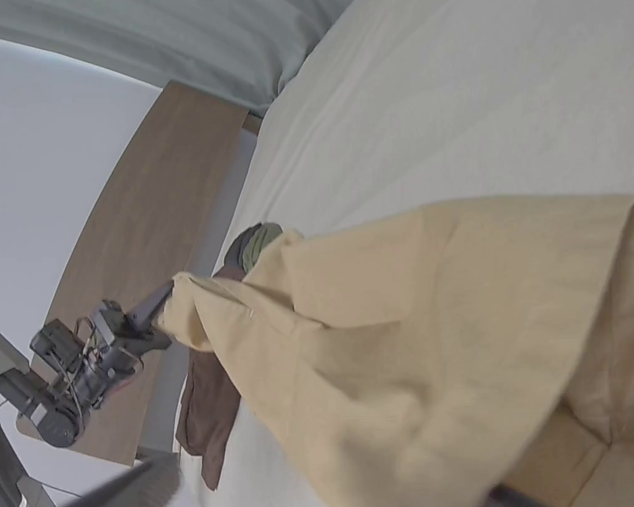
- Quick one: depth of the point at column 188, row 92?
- 131.8 centimeters
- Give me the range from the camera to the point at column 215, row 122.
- 133.1 centimeters
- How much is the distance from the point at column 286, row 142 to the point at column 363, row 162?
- 49.6 centimeters
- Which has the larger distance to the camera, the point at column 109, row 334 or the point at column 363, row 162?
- the point at column 363, row 162
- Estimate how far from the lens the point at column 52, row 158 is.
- 101.7 centimeters
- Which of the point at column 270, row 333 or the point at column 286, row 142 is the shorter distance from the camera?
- the point at column 270, row 333
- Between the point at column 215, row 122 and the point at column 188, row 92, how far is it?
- 20.4 centimeters
